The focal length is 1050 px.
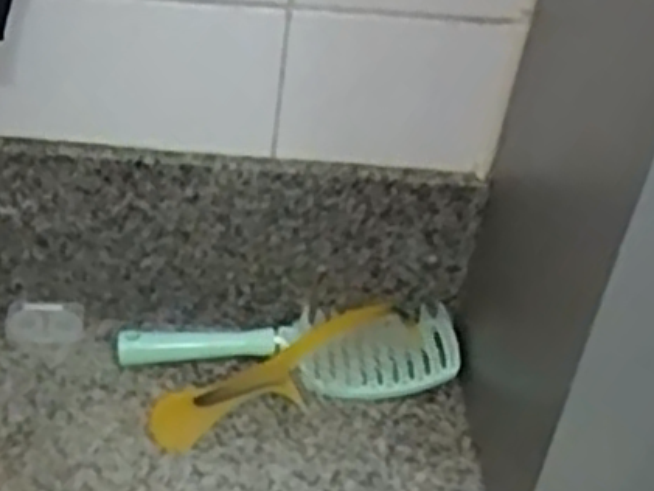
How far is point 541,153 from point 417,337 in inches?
6.53

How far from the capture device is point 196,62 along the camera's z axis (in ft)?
2.263

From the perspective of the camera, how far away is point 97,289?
2.568ft

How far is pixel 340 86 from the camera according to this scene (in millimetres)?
710

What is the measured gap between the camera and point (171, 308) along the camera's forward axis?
799mm

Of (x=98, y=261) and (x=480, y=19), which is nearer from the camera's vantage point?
(x=480, y=19)

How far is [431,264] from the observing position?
30.83 inches

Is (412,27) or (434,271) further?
(434,271)

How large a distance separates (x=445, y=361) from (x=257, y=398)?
0.144 metres

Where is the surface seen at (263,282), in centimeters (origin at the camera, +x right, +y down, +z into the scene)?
(-4.8, 2.7, 78.6)

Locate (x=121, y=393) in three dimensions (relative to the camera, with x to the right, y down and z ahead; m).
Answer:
(-0.146, 0.106, 0.743)

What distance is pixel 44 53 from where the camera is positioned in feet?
2.223

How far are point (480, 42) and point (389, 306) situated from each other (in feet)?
0.692

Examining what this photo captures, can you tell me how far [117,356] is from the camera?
0.761 metres

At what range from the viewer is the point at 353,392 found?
763 millimetres

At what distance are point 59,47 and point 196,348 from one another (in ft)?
0.771

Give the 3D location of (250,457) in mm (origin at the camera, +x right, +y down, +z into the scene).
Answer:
(-52, 144, 713)

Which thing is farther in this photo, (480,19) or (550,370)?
(550,370)

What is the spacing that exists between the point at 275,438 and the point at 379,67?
264 millimetres

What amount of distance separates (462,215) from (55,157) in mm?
289

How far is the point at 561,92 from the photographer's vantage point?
69.4cm
